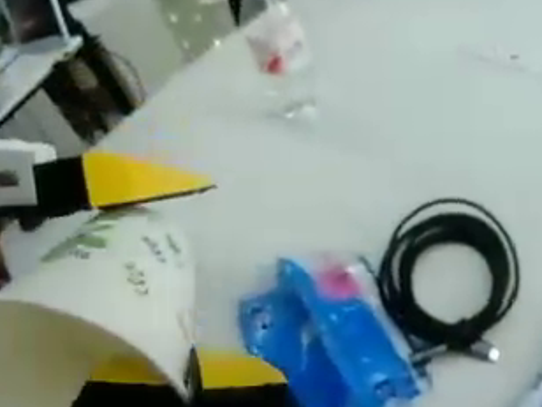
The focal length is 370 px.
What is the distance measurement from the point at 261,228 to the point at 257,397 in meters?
0.26

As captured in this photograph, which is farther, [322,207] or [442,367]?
[322,207]

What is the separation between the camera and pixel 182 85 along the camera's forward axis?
1.889ft

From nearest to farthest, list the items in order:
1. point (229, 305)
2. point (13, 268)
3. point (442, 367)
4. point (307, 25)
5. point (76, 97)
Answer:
point (442, 367) → point (229, 305) → point (13, 268) → point (307, 25) → point (76, 97)

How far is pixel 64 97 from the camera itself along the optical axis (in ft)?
5.11

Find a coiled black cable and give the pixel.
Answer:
(454,277)

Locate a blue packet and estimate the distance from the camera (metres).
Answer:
[326,339], 0.215 metres

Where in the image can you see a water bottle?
(278, 39)

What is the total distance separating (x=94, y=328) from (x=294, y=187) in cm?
28.8

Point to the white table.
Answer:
[528, 99]

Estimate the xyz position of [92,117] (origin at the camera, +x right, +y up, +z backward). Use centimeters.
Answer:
(-88.6, 43.6, -168.2)

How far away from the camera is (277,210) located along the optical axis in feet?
1.12

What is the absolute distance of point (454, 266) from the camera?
0.825 ft

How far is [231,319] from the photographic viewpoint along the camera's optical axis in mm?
280

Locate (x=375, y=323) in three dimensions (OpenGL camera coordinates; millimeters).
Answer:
(73, -80, -237)

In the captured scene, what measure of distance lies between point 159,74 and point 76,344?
2.12 meters

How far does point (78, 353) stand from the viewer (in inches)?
3.05

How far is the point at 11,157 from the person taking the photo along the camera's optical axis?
0.375ft

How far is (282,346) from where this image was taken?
245 mm

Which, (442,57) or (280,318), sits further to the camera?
(442,57)

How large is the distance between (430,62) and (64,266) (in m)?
0.46
